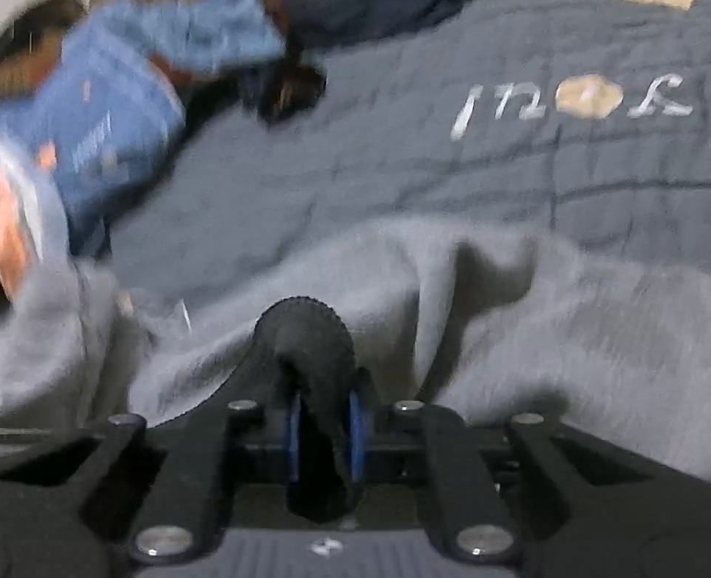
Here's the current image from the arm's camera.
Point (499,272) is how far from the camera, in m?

Roughly 0.185m

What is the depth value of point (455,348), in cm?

Roughly 17.6cm

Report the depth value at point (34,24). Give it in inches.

Roughly 34.6in

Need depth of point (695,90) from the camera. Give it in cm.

Roughly 36.6cm

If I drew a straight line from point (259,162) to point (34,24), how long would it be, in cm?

Roughly 81.8cm

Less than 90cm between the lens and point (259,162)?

Yes

